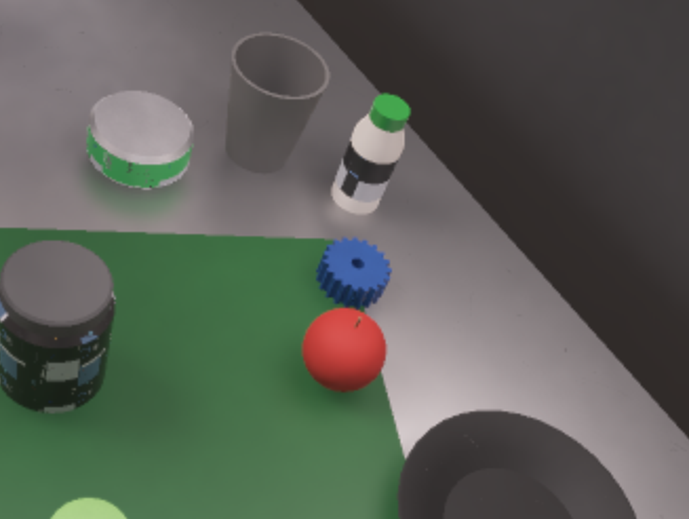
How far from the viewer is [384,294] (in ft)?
2.527

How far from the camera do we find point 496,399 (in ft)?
2.396

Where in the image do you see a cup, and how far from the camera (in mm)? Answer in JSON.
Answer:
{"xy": [264, 114], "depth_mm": 765}

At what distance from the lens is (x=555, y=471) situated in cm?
68.7

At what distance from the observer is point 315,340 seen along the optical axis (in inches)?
26.03

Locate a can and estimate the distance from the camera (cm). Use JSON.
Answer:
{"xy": [140, 140], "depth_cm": 75.5}

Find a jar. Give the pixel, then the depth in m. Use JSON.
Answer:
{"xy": [53, 325], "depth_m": 0.540}
